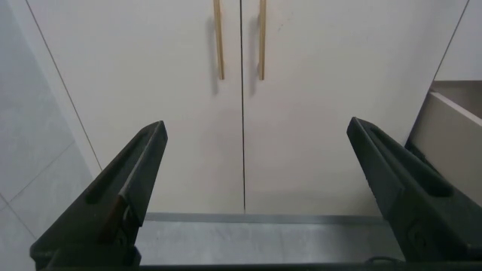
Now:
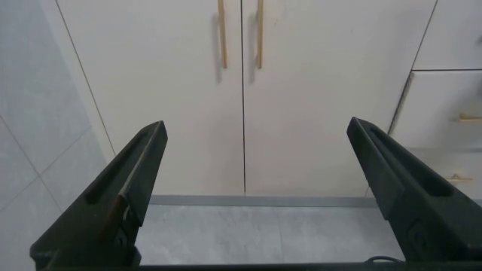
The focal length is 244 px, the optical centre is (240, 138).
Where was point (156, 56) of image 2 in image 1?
[143, 65]
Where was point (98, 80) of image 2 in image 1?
[79, 91]
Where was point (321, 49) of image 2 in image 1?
[332, 57]
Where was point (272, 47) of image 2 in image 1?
[276, 54]
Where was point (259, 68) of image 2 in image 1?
[261, 78]
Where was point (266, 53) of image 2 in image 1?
[270, 62]
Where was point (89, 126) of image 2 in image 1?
[71, 142]
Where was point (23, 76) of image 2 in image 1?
out of view
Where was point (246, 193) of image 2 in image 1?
[246, 211]
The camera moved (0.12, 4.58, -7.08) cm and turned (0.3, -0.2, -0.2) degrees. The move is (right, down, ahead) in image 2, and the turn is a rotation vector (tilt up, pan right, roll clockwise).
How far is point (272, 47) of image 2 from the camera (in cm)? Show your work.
In image 1: (276, 54)
Lens distortion: small
Without the rotation = (276, 54) rotated by (-0.3, 0.2, 0.2) degrees = (277, 56)
Parallax in y = 56 - 47 = 9 px, too small to triangulate
Depth: about 56.2 cm
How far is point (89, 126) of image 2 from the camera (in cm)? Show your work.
In image 1: (71, 142)
Lens distortion: small
Without the rotation = (71, 142) rotated by (-0.3, 0.2, 0.2) degrees = (72, 143)
Parallax in x = 72 - 89 = -17 px
Pixels from centre = 72 - 240 = -168 px
Depth = (focal length * move right - pixels from centre * move ahead) / parallax = (244 * 0.12 - (-168) * (-7.08)) / (-17) = (29.28 - 1189.44) / (-17) = -1160.16 / (-17) = 68.2 cm
